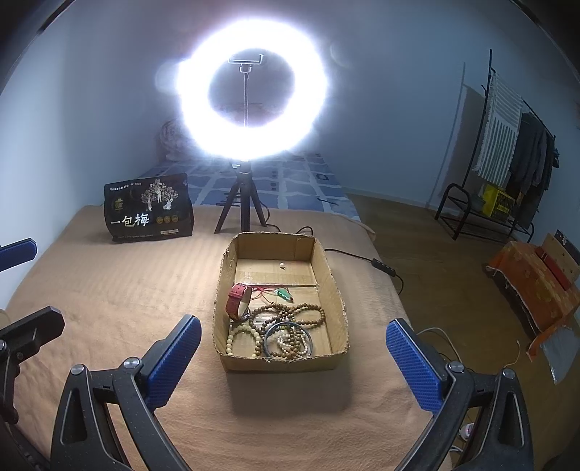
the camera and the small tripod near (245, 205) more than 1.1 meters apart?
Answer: no
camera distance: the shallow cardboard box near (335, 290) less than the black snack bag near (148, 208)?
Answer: yes
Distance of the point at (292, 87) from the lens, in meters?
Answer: 0.314 meters.
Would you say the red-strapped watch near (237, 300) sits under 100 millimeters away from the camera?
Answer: no
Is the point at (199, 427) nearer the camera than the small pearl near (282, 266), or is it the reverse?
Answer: The closer one is the point at (199, 427).
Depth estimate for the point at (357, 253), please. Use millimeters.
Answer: Roughly 543 millimeters.
